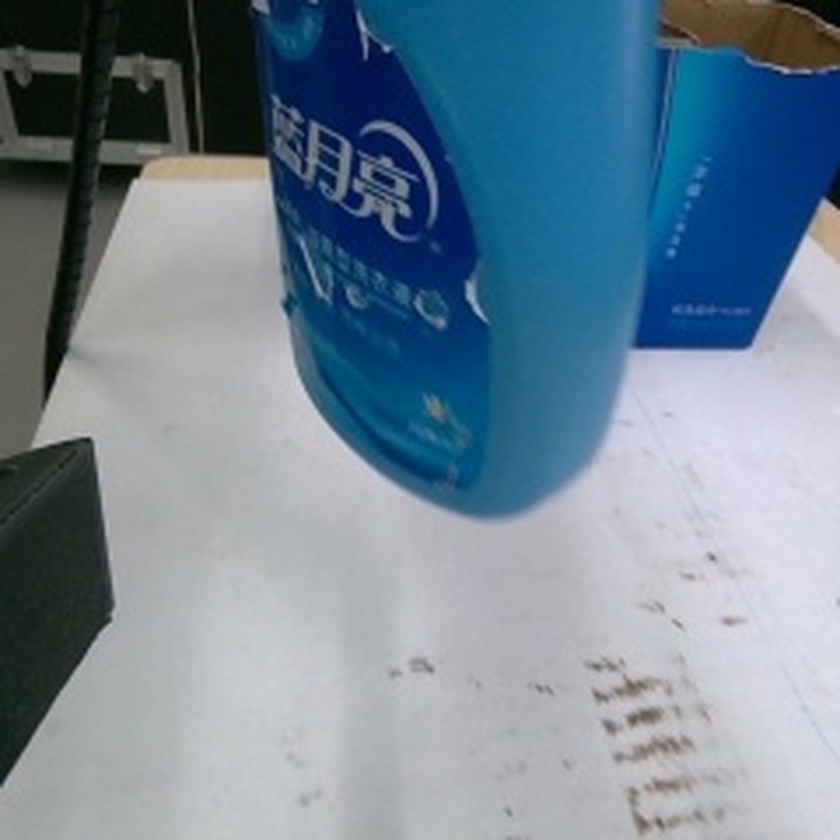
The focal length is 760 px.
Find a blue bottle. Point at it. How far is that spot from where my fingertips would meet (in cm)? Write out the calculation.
Where the fingertips would meet: at (465, 463), depth ≈ 11.2 cm
Blue bottle: at (460, 110), depth ≈ 9.5 cm
Ahead = object depth − fingertip depth = 9.5 − 11.2 = -1.7 cm
Right of the fingertips ≈ -0.2 cm
Down from the fingertips ≈ -4.5 cm
Total distance = √(ahead² + right² + down²) = √((-1.7)² + (-0.2)² + (-4.5)²) = 4.8 cm
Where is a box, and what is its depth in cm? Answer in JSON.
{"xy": [775, 78], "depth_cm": 33.8}
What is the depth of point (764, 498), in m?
0.35
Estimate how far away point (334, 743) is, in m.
0.25
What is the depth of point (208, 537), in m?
0.31
